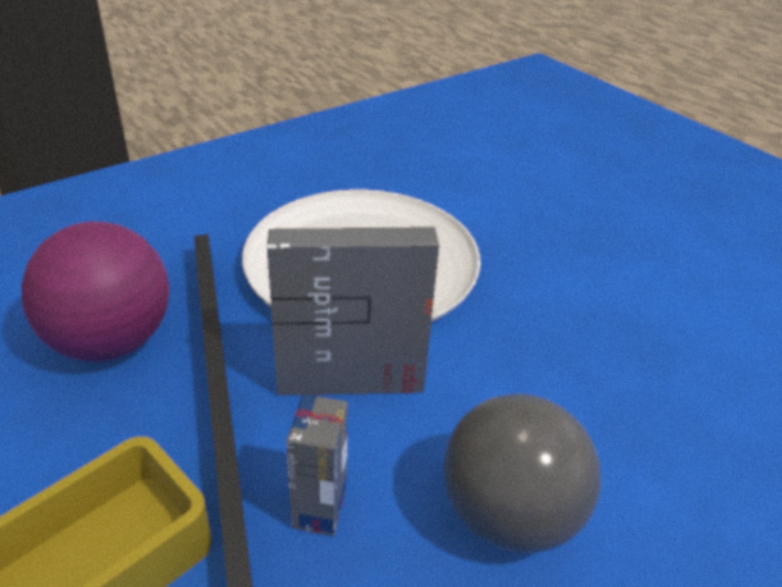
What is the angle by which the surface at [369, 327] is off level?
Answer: Around 90 deg
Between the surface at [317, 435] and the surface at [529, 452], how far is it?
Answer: Around 3 in
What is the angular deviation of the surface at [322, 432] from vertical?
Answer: Around 90 deg
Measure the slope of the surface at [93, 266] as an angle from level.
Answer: Around 34 deg
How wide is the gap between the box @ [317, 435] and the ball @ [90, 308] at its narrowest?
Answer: Around 4 in
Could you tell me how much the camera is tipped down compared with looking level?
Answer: Around 39 deg
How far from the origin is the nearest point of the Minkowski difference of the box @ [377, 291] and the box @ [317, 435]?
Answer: Around 2 in
